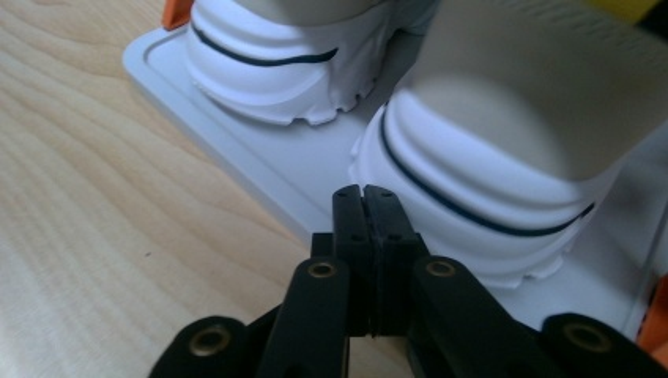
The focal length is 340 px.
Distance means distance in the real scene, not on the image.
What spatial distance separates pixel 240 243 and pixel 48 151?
9.6cm

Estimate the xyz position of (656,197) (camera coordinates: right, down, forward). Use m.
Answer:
(0.132, 0.004, 0.139)

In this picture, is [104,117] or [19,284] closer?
[19,284]

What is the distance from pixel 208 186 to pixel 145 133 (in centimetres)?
4.4

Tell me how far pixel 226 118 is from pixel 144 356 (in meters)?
0.095

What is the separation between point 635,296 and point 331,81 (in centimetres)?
13.2

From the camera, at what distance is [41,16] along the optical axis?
198 millimetres

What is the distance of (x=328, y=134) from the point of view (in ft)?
0.491

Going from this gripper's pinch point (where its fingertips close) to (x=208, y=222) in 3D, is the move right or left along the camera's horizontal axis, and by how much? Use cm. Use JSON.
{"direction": "left", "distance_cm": 5.6}

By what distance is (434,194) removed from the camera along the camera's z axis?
83 millimetres

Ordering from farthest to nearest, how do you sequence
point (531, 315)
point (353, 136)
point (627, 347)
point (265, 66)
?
1. point (353, 136)
2. point (265, 66)
3. point (531, 315)
4. point (627, 347)

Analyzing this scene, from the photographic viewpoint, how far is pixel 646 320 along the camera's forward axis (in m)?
0.105

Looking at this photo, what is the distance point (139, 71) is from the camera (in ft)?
0.527

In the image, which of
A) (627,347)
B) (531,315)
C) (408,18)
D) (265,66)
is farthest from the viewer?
(408,18)

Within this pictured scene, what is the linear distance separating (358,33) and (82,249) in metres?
0.130

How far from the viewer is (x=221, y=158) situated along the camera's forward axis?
14.1 cm

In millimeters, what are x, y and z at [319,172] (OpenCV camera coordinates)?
(-6, -7, 138)

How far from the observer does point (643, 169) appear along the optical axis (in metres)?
0.148

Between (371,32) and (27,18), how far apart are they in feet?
0.663

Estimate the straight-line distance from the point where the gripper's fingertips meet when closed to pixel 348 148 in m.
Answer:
0.041

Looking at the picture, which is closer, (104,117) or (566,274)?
(566,274)

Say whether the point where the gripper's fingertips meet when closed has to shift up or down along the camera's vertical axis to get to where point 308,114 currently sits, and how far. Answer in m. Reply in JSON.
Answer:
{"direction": "up", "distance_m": 0.038}

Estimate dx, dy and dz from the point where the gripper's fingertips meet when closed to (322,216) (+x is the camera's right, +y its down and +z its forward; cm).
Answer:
(-1.3, 0.4, 1.4)

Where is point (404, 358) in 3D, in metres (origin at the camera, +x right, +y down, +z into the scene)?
(0.022, 0.054, 0.108)

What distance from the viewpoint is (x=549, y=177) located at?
86mm

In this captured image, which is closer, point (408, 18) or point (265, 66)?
point (265, 66)

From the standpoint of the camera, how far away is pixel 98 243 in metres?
0.124
